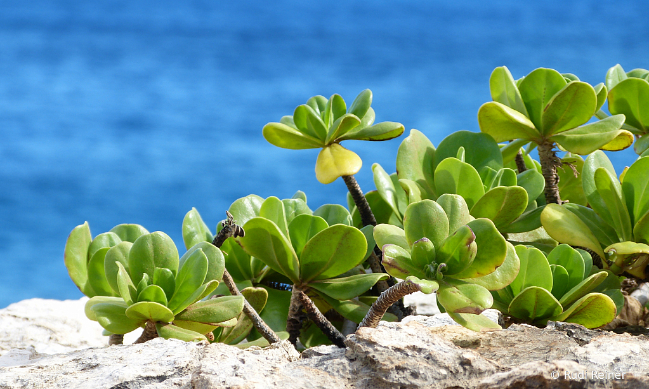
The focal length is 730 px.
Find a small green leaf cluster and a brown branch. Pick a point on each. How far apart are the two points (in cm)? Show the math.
Small green leaf cluster: at (152, 282), depth ≈ 71.8 cm
Brown branch: at (232, 286), depth ≈ 73.7 cm
Offset in the image plane ≈ 7.7 cm
Depth offset = 73.7 - 71.8 = 1.9 cm
Straight-line distance = sqrt(offset in the image plane^2 + depth offset^2) = sqrt(7.7^2 + 1.9^2) = 7.9 cm
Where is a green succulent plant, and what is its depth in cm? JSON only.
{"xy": [458, 179], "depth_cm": 77.7}
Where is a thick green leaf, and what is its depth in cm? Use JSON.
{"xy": [594, 136], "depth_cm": 82.0}
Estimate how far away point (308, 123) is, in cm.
85.4
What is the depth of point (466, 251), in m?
0.610
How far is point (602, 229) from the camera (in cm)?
80.0
